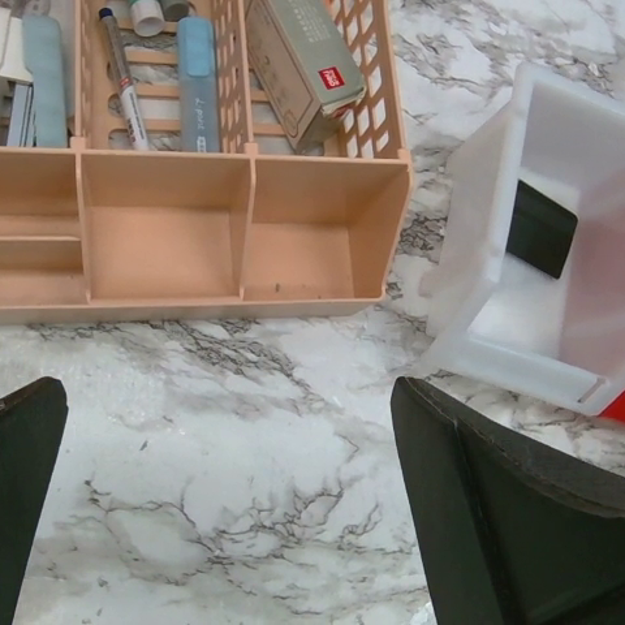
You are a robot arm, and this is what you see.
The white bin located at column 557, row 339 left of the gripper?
no

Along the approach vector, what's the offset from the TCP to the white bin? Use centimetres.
About 15.2 centimeters, forward only.

